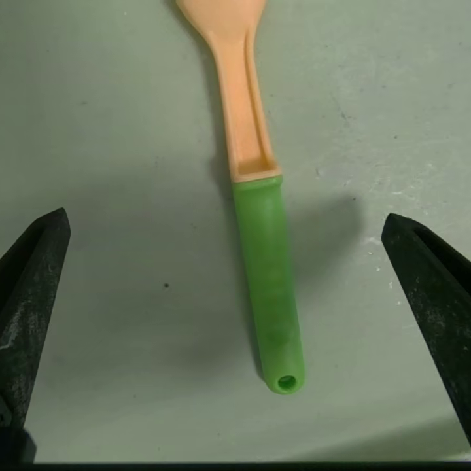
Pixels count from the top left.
- What's the distance from my viewpoint to the green handle? Answer in a sentence.
- I'd estimate 12.8 centimetres.
- how wide the green handle is? Answer in a sentence.
- It measures about 1.4 centimetres.
